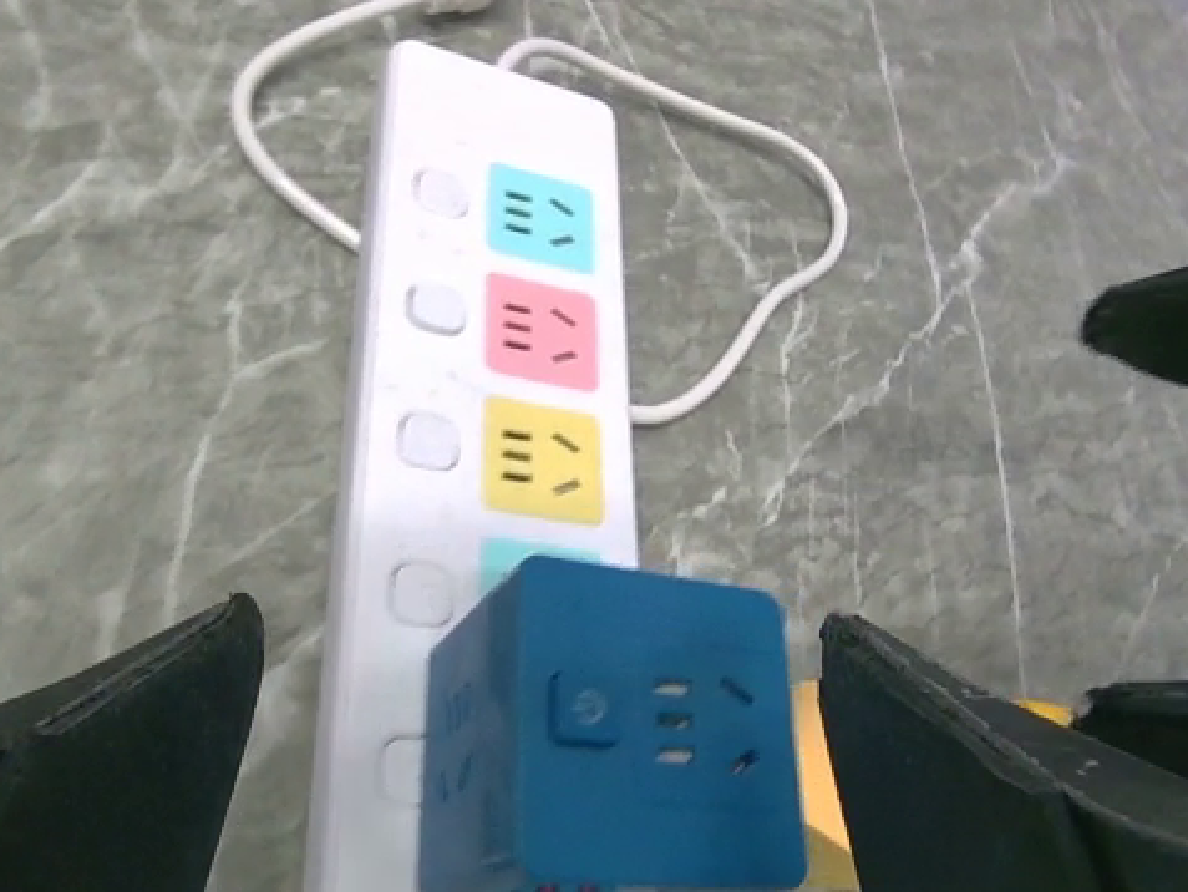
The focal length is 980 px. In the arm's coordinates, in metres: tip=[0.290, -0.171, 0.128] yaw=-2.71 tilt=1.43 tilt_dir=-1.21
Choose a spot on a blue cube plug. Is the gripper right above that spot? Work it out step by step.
Blue cube plug: pixel (611, 743)
Where the gripper would land: (392, 765)
Error right in the image ~ 0.024 m
Error up in the image ~ -0.009 m (measured in the arm's xy plane; from this camera angle, the point appears above the landing spot)
Image right, in the arm's axes = (cos(yaw), sin(yaw)) = (cos(-2.71), sin(-2.71)) = (-0.908, -0.418)
Image up, in the arm's axes = (-sin(yaw), cos(yaw)) = (0.418, -0.908)
Move = error right * image right + error up * image up = 0.024 * (-0.908, -0.418) + (-0.009) * (0.418, -0.908) = (-0.026, -0.002) m
New position = tip + move = (0.290, -0.171) + (-0.026, -0.002) = (0.264, -0.173) m
Distance to move = sqrt((-0.026)**2 + (-0.002)**2) = 0.026 m
Lined up (within 0.02 m)? 0.026 >= 0.02, so no
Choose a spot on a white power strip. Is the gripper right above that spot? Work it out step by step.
White power strip: pixel (489, 377)
Where the gripper would land: (392, 765)
Error right in the image ~ 0.014 m
Error up in the image ~ 0.106 m
Image right, in the arm's axes = (cos(yaw), sin(yaw)) = (cos(-2.71), sin(-2.71)) = (-0.908, -0.418)
Image up, in the arm's axes = (-sin(yaw), cos(yaw)) = (0.418, -0.908)
Move = error right * image right + error up * image up = 0.014 * (-0.908, -0.418) + 0.106 * (0.418, -0.908) = (0.032, -0.102) m
New position = tip + move = (0.290, -0.171) + (0.032, -0.102) = (0.322, -0.273) m
Distance to move = sqrt(0.032**2 + (-0.102)**2) = 0.107 m
Lined up (within 0.02 m)? 0.107 >= 0.02, so no
